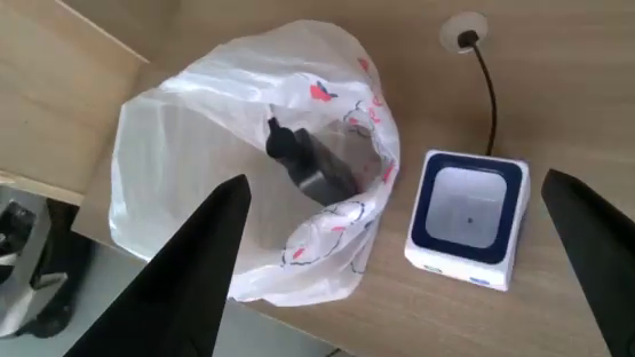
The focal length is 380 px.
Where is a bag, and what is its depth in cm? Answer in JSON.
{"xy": [293, 73], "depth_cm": 36.5}
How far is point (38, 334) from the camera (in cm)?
164.5
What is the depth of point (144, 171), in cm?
41.9
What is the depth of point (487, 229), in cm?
32.6
